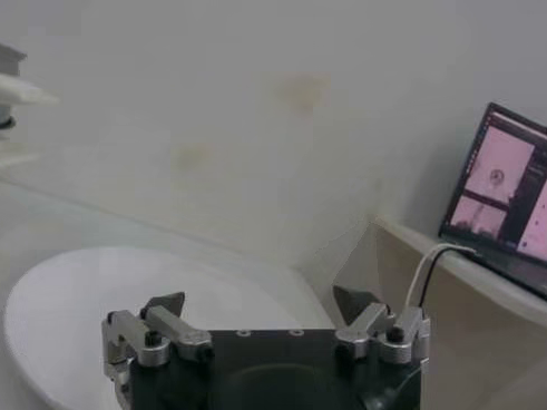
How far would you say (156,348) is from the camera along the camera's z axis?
0.139 meters

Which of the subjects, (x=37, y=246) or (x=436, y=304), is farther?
(x=436, y=304)

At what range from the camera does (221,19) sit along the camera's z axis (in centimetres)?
62.9

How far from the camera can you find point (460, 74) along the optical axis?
734mm

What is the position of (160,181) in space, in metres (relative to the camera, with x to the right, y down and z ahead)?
(-0.209, -0.044, 0.665)

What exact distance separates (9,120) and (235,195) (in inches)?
15.78

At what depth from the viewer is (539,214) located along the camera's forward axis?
0.738 metres

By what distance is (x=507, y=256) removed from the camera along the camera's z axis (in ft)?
2.298

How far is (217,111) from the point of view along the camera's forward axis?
26.00 inches

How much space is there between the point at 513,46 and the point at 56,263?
0.864 m

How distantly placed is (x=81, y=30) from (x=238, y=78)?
0.896 ft

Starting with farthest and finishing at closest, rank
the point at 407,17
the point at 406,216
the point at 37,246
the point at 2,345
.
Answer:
the point at 406,216 → the point at 407,17 → the point at 37,246 → the point at 2,345

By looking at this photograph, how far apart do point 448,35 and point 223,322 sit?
660 millimetres

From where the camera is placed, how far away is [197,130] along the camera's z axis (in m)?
0.660

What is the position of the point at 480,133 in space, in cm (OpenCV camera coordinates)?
(36.5, -12.7, 68.0)

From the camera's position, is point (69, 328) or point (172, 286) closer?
point (69, 328)

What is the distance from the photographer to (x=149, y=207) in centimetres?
67.0
